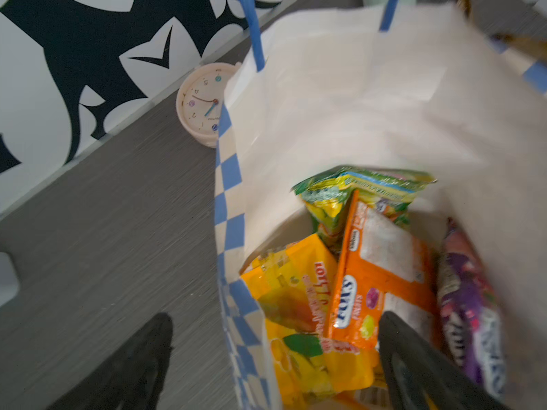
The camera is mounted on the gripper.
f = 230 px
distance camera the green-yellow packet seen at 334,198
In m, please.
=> 0.244 meters.
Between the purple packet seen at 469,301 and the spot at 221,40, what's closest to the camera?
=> The purple packet seen at 469,301.
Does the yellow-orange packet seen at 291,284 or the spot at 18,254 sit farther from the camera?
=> The spot at 18,254.
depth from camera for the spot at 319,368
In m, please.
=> 0.237 meters.
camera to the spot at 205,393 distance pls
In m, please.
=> 0.313 meters.
